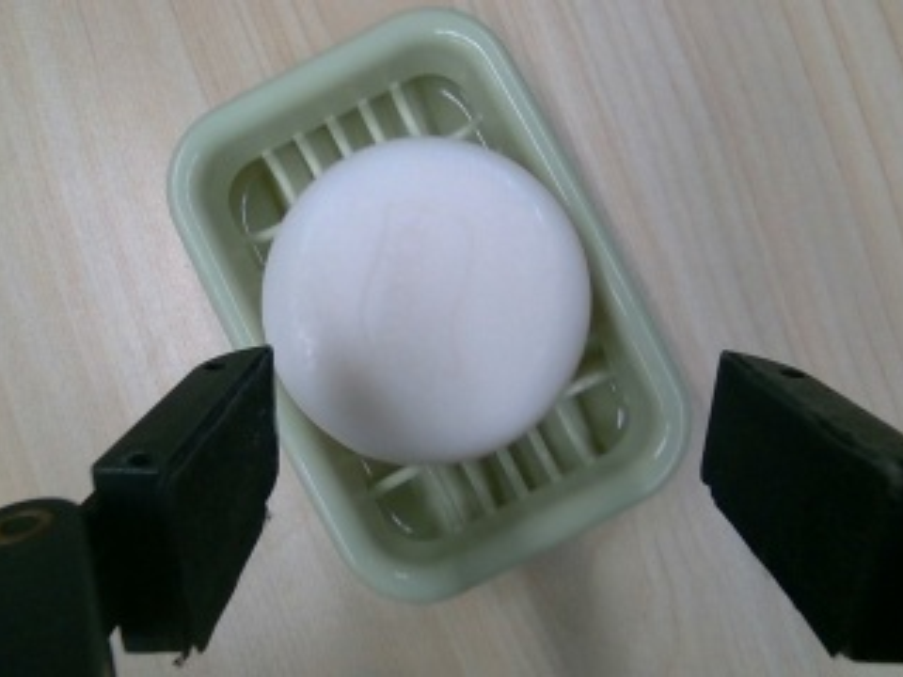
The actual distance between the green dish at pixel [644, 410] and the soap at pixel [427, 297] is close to 6.1 centimeters.
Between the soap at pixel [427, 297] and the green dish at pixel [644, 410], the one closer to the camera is the soap.
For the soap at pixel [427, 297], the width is 6.2 centimeters.
